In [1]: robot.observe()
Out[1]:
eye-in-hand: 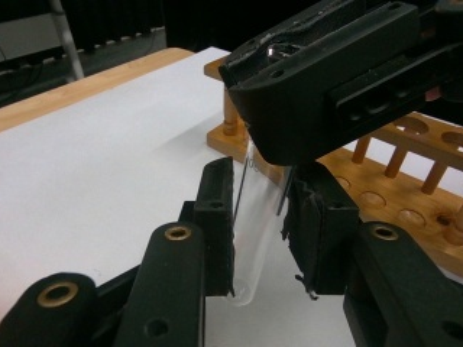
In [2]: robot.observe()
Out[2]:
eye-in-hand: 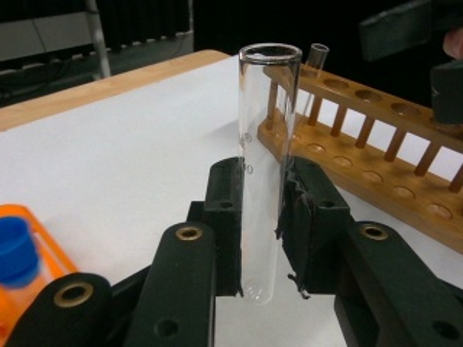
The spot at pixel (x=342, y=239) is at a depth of 65 mm.
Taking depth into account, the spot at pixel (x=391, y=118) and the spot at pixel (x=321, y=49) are 83 mm apart.
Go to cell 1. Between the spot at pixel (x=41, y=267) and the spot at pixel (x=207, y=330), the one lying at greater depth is the spot at pixel (x=41, y=267).
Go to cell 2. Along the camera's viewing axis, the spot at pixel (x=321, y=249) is 68 mm out.
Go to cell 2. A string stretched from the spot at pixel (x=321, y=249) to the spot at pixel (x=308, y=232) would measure 5 mm.
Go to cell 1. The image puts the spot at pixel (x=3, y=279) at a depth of 209 mm.
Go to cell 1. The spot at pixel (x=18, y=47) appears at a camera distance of 1456 mm.
